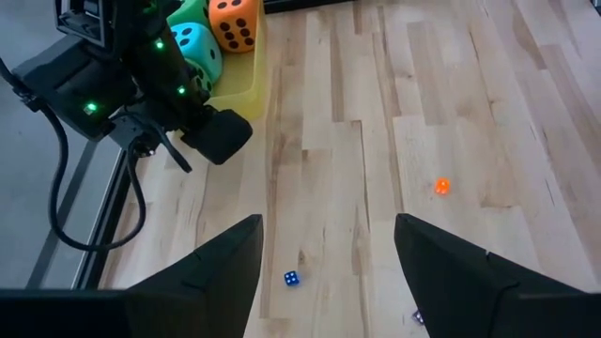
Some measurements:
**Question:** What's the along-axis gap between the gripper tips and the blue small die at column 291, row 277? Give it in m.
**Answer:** That'd be 0.192 m.

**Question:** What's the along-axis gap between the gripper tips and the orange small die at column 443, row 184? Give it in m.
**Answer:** That'd be 0.247 m.

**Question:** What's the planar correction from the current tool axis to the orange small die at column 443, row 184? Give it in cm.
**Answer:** The gripper should go 16.1 cm to the right and 8.6 cm down.

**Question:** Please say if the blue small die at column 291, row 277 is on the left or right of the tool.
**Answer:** The answer is left.

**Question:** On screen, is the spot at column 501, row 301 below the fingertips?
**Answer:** Yes.

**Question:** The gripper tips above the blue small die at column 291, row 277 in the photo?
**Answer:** Yes.

